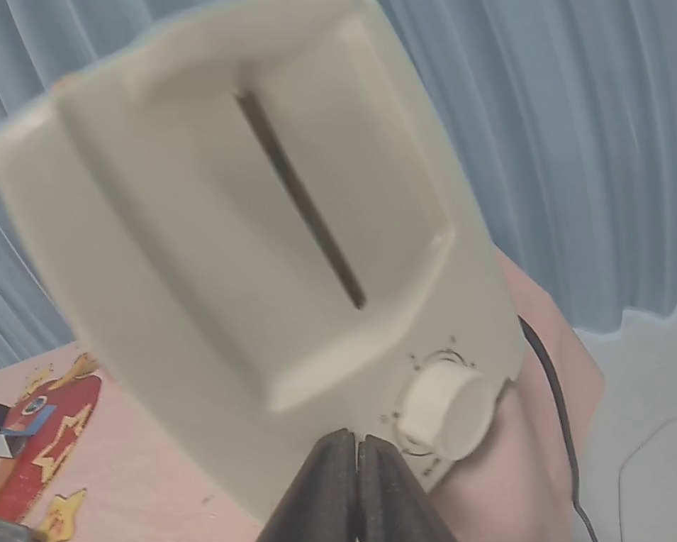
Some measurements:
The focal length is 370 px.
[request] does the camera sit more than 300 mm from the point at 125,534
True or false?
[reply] False
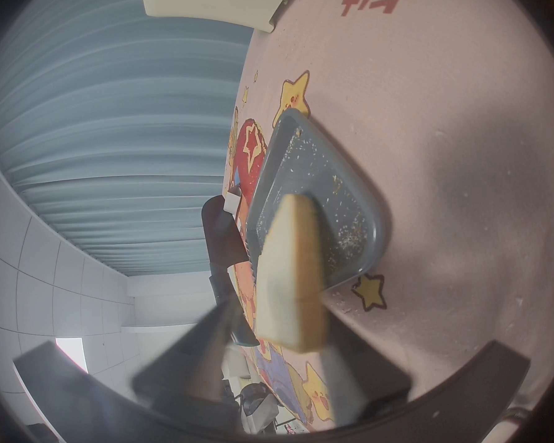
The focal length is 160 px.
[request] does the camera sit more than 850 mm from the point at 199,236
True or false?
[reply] True
